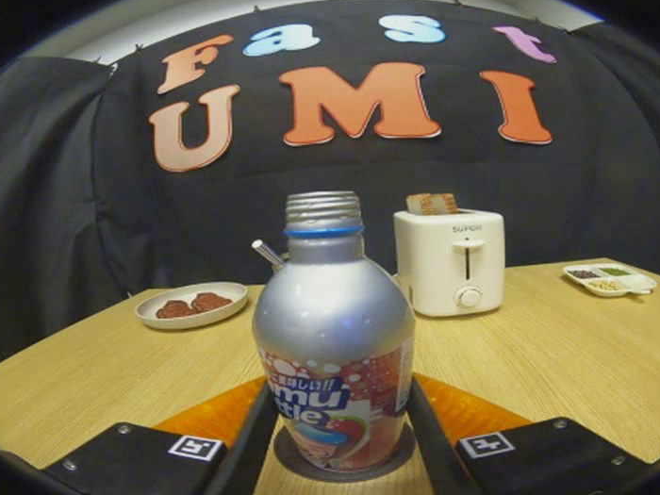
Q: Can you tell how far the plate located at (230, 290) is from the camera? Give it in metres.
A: 0.58
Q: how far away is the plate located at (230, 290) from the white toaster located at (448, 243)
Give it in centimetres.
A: 41
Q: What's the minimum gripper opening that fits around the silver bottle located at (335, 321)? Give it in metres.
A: 0.06
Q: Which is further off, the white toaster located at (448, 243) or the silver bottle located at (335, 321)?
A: white toaster
